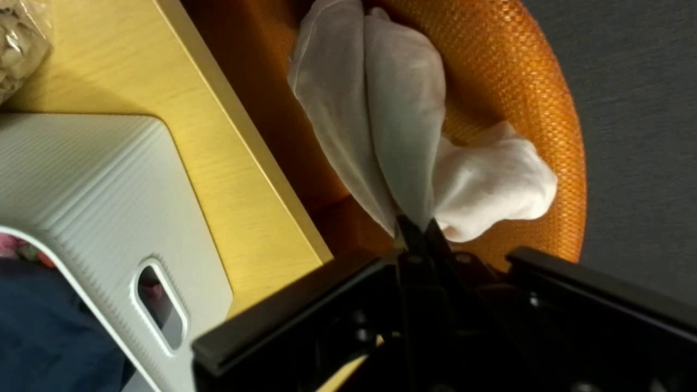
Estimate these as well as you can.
**Estimate the distance between the camera and the point at [141, 160]. (in metres)**
around 0.322 m

**Estimate the distance between the camera and the point at [16, 30]. (in metres)**
around 0.313 m

**Estimate the distance between the camera and the point at [216, 158]. (in metres)**
around 0.376 m

**Estimate the distance between the camera and the point at [129, 355]. (in metres)**
around 0.308 m

